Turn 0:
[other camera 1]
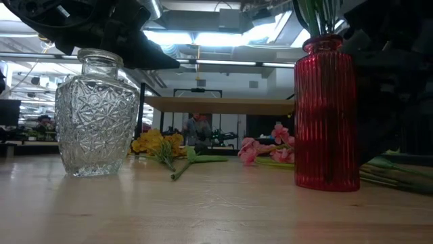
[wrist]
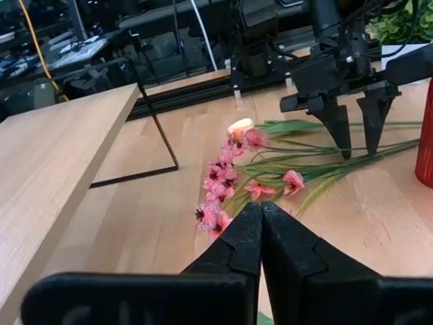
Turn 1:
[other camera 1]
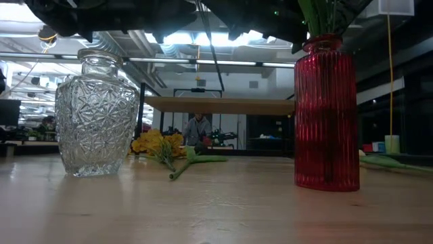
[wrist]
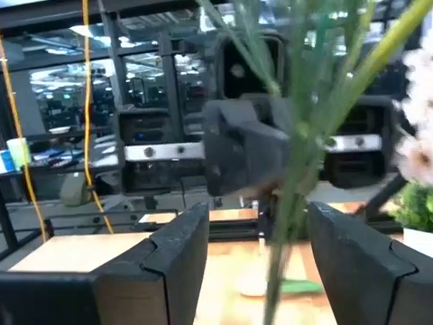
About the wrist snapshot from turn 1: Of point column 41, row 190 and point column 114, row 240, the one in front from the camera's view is point column 114, row 240.
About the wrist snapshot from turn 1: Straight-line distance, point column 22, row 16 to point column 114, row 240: 368.6 cm.
